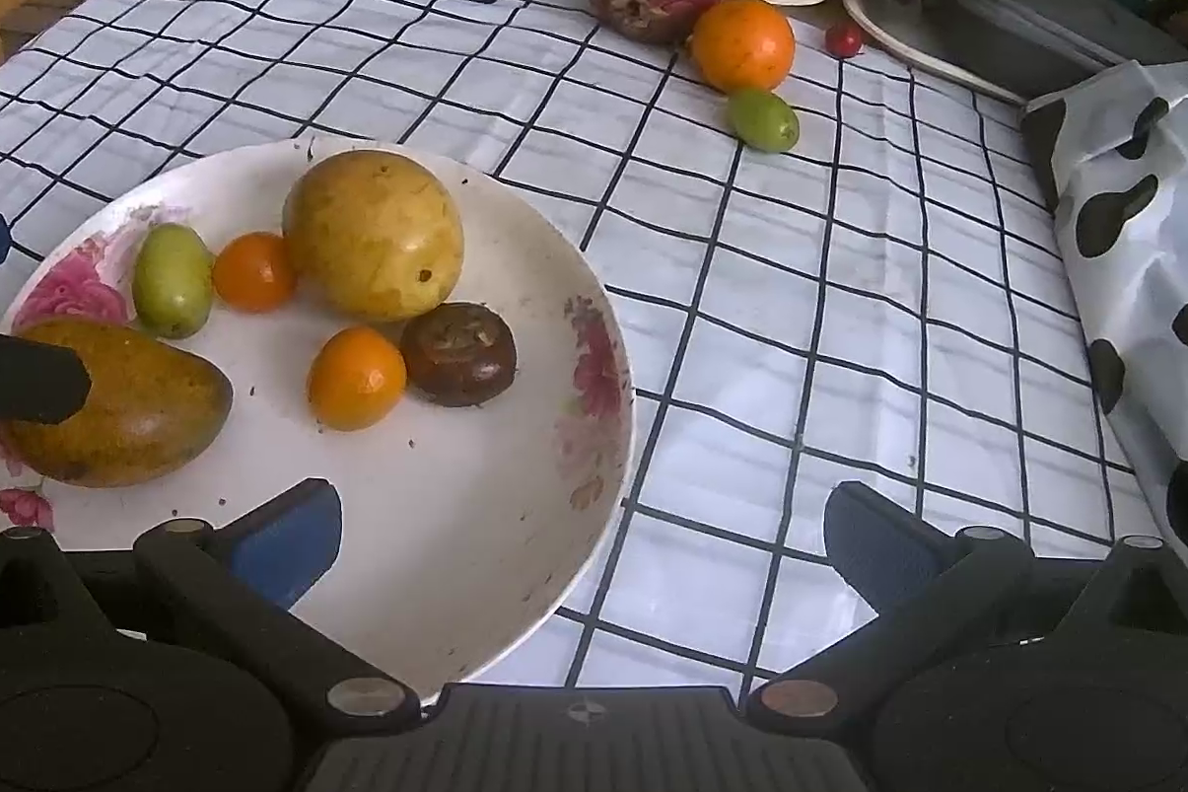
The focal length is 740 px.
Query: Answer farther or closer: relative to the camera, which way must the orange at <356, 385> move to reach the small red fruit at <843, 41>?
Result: farther
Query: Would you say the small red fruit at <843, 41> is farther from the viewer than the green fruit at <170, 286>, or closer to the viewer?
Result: farther
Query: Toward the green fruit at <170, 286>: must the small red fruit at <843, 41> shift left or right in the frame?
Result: left
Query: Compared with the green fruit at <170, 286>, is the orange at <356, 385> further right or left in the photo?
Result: right
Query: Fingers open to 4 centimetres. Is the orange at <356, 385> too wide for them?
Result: no
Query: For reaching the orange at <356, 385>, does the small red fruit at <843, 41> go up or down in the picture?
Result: down
